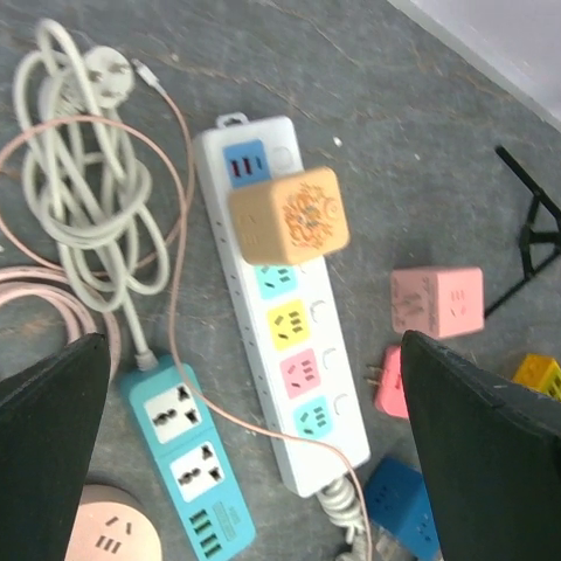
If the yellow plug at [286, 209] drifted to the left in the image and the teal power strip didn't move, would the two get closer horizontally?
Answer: Yes.
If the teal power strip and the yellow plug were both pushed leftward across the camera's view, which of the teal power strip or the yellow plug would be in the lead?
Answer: The teal power strip.
